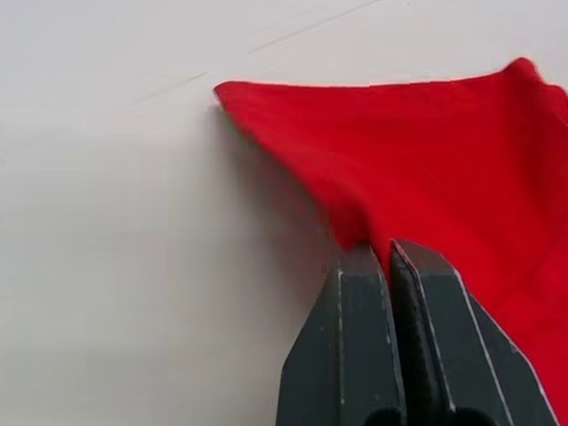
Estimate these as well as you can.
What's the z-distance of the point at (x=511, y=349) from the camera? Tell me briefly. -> Approximately 5.9 cm.
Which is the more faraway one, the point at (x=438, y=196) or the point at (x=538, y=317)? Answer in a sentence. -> I'd go with the point at (x=438, y=196).
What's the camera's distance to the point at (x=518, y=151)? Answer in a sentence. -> The point at (x=518, y=151) sits about 15.6 cm away.
